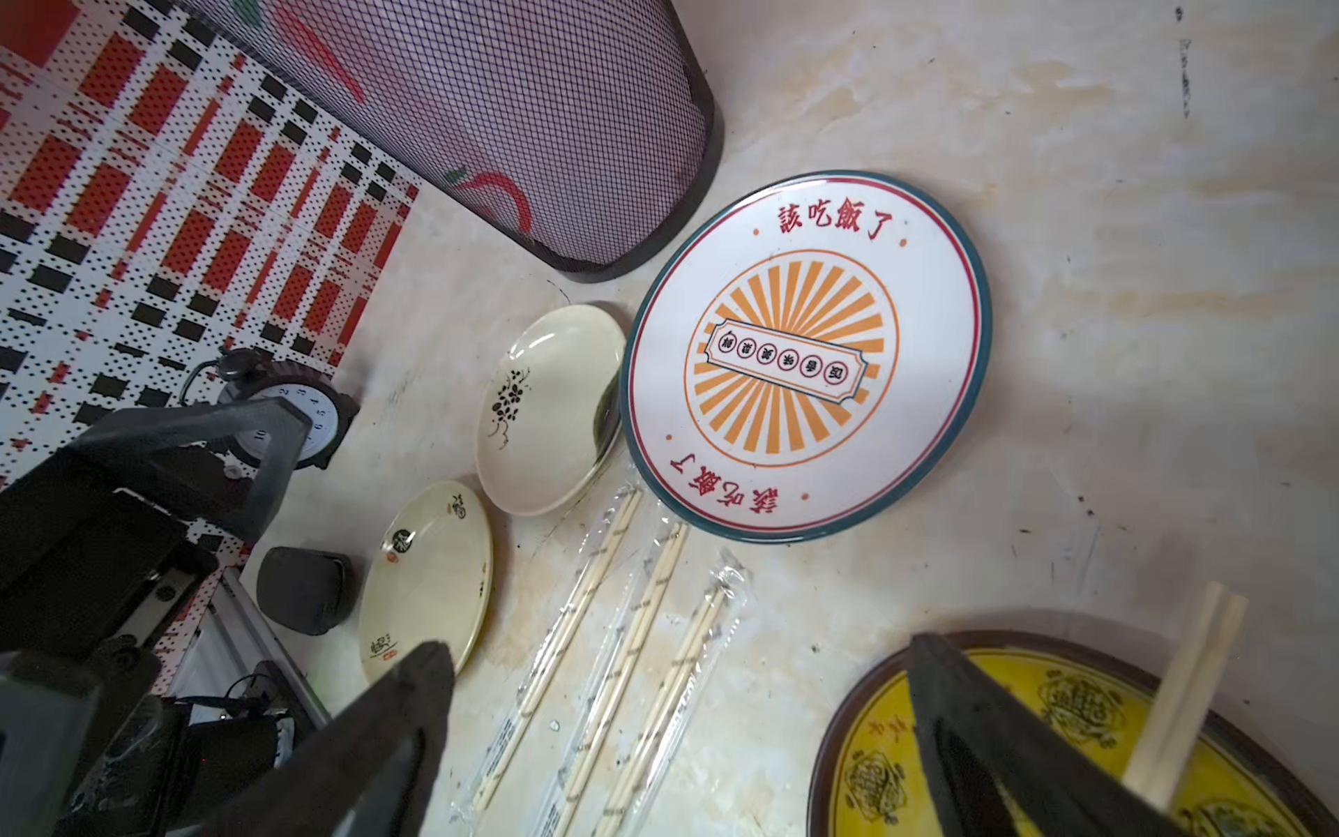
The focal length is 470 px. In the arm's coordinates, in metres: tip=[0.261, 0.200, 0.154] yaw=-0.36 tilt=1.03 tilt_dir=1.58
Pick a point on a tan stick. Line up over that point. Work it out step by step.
Tan stick: at (597, 565)
Where the gripper would land: (851, 674)
Gap right in the image ≈ -0.144 m
Gap up in the image ≈ 0.055 m
Image right, in the arm's axes = (cos(yaw), sin(yaw)) = (cos(-0.36), sin(-0.36)) = (0.936, -0.352)
Image up, in the arm's axes = (-sin(yaw), cos(yaw)) = (0.352, 0.936)
Move = gap right * image right + gap up * image up = -0.144 * (0.936, -0.352) + 0.055 * (0.352, 0.936) = (-0.115, 0.102) m
New position = tip + move = (0.261, 0.200) + (-0.115, 0.102) = (0.146, 0.302) m
Length of the move = sqrt((-0.115)^2 + 0.102^2) = 0.154 m
Lined up before the move (within 0.02 m)? 0.154 >= 0.02, so no
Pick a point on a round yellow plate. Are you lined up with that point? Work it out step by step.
Round yellow plate: at (1081, 707)
Where the gripper would land: (851, 674)
Gap right in the image ≈ 0.078 m
Gap up in the image ≈ -0.009 m
Image right, in the arm's axes = (cos(yaw), sin(yaw)) = (cos(-0.36), sin(-0.36)) = (0.936, -0.352)
Image up, in the arm's axes = (-sin(yaw), cos(yaw)) = (0.352, 0.936)
Move = gap right * image right + gap up * image up = 0.078 * (0.936, -0.352) + (-0.009) * (0.352, 0.936) = (0.070, -0.036) m
New position = tip + move = (0.261, 0.200) + (0.070, -0.036) = (0.331, 0.164) m
Length of the move = sqrt(0.070^2 + (-0.036)^2) = 0.079 m
Lined up (within 0.02 m)? 0.079 >= 0.02, so no
